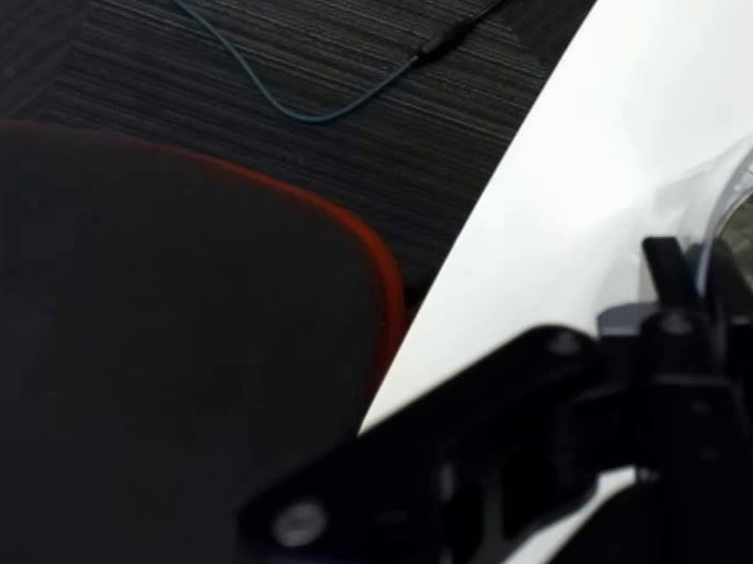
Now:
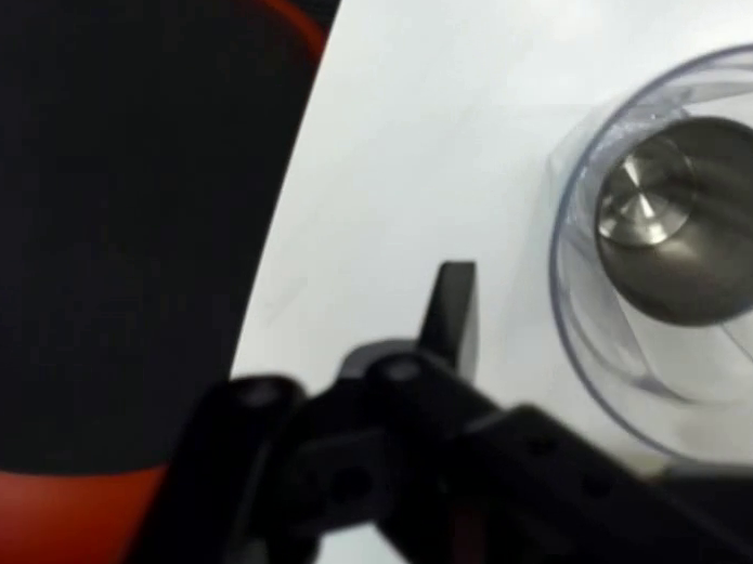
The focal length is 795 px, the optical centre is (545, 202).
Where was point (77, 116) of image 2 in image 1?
[157, 305]
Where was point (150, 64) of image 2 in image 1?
[233, 266]
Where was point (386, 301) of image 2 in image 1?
hidden
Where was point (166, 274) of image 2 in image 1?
[202, 467]
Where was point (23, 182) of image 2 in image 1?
[93, 359]
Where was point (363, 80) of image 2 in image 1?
[444, 347]
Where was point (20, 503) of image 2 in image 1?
out of view
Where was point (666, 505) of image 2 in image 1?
on the gripper
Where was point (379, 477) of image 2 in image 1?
on the gripper
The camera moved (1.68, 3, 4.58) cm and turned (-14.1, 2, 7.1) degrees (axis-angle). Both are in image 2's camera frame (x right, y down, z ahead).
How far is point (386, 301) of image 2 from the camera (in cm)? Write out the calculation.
In image 1: hidden, so can't triangulate
Depth ≈ 32.2 cm
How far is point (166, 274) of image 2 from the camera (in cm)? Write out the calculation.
In image 1: (202, 467)
Lens distortion: small
Corrected for the turn = (202, 467) rotated by (14.1, -2, -7.1) degrees = (211, 305)
Parallax in x = 211 − 166 = 45 px
Pixels from centre = 211 − 545 = -334 px
Depth = (focal length × move right − pixels from centre × move ahead) / parallax = (795 × 1.68 − (-334) × 4.58) / 45 = (1335.6 − (-1529.72)) / 45 = 2865.32 / 45 = 63.7 cm
